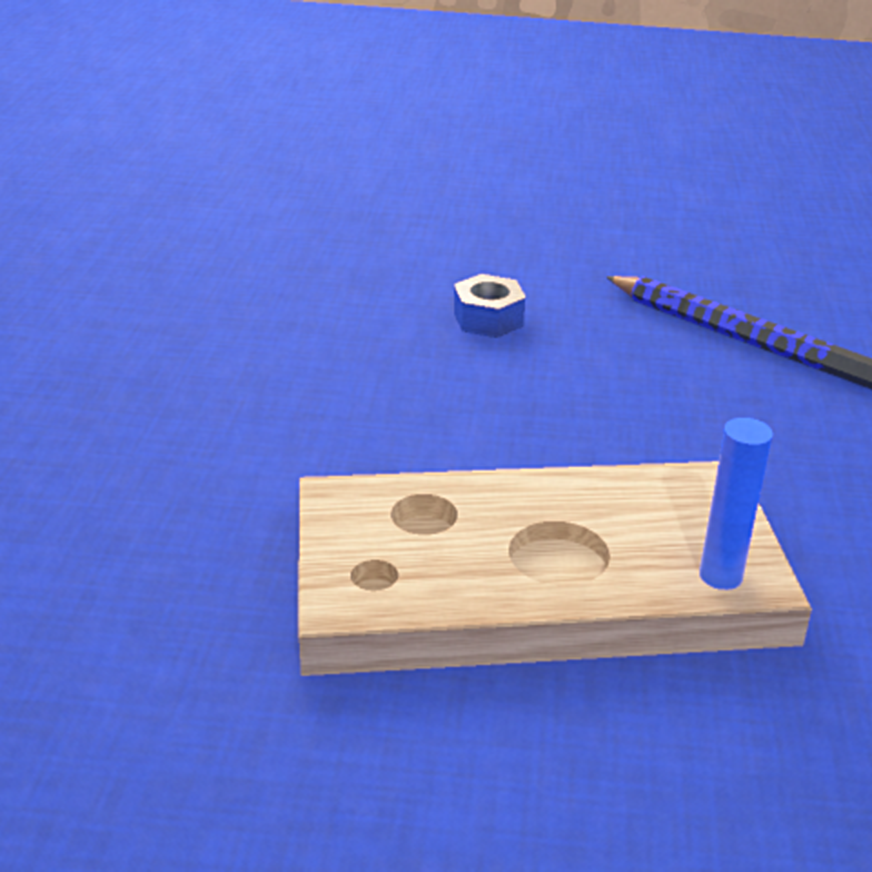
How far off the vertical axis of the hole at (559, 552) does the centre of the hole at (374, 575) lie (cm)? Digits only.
4

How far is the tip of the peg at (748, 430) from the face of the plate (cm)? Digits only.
4

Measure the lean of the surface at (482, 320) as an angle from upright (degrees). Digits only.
0

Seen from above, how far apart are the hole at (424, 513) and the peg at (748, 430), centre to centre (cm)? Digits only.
7

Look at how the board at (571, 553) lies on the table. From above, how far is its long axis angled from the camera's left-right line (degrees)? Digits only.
5

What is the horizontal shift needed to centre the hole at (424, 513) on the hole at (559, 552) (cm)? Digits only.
3

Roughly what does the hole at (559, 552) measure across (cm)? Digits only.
2

